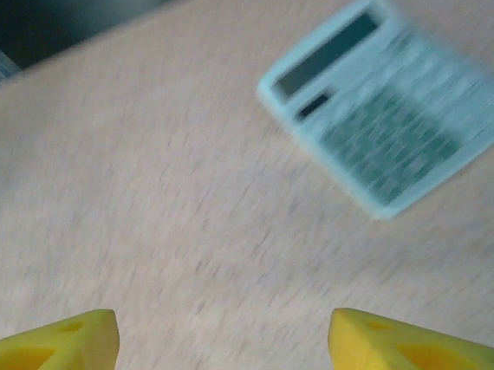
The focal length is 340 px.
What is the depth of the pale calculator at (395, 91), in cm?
23.6
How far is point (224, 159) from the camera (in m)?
0.303
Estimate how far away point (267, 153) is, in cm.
28.7
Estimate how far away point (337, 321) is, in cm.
8.8
